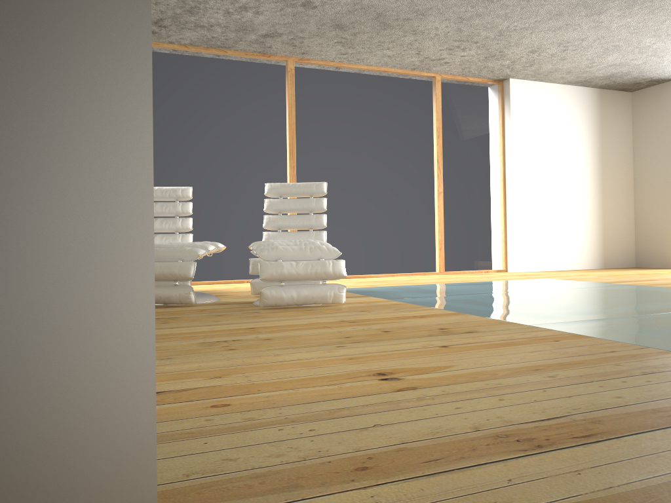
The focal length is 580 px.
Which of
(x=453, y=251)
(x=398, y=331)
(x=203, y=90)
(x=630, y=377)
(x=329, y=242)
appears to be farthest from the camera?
(x=453, y=251)

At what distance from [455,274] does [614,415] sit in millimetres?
5819

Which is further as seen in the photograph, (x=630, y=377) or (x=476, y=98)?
(x=476, y=98)

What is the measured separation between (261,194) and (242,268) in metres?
0.82

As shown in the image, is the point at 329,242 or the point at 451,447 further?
the point at 329,242

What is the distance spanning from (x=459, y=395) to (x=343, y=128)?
5317 millimetres

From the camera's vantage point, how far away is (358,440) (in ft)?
3.98

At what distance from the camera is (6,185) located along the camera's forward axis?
475 millimetres

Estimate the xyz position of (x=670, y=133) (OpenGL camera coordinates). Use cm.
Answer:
(437, 131, -759)

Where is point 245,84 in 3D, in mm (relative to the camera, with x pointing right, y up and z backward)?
(-958, 1595, -6175)

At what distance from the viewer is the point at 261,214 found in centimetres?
622

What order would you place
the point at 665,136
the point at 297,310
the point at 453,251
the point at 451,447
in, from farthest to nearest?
1. the point at 665,136
2. the point at 453,251
3. the point at 297,310
4. the point at 451,447

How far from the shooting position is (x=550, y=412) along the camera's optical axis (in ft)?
4.53

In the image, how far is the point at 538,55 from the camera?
6.45 meters

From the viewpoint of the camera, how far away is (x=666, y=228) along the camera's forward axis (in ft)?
25.1

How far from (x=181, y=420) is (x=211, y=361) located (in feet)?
2.26

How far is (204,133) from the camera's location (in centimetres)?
600

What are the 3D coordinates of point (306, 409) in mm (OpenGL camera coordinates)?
(-72, -436, -1442)

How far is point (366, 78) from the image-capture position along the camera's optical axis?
6724mm

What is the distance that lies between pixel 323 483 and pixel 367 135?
594cm

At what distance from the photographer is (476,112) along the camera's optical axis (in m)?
7.30

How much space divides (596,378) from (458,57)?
5365mm

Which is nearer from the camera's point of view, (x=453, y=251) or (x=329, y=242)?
(x=329, y=242)
